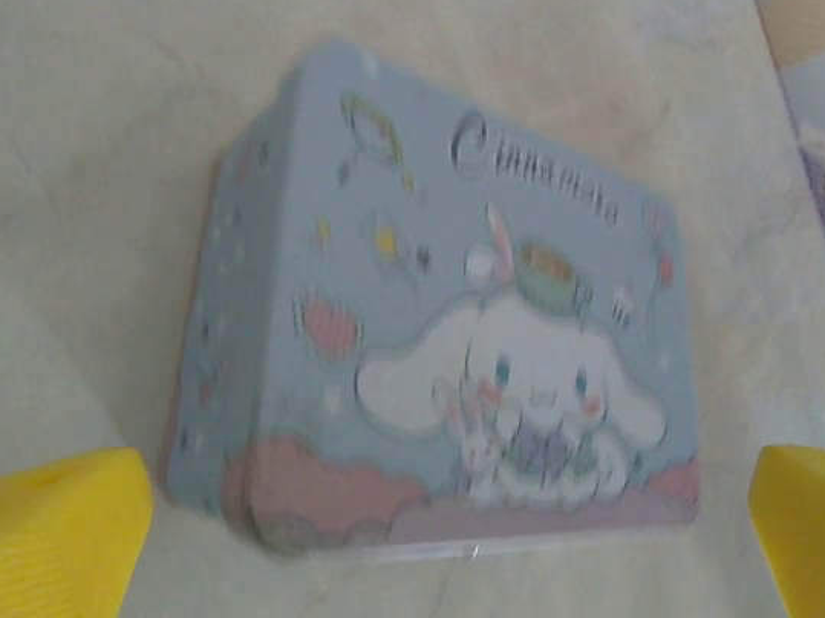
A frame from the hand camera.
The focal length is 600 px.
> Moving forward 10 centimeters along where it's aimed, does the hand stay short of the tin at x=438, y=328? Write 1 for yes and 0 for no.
0
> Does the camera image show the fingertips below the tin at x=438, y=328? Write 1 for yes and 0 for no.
1
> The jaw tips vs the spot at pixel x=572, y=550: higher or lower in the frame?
higher
